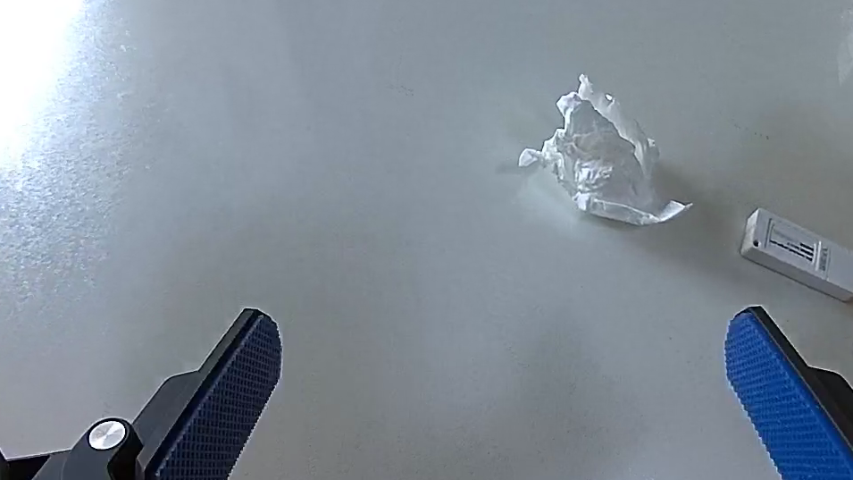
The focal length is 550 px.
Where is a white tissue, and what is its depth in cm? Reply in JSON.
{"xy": [598, 155], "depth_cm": 19.0}
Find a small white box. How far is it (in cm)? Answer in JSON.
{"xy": [773, 240], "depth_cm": 19.9}
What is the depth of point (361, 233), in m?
0.19
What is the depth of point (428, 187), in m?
0.21
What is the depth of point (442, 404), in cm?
16.5
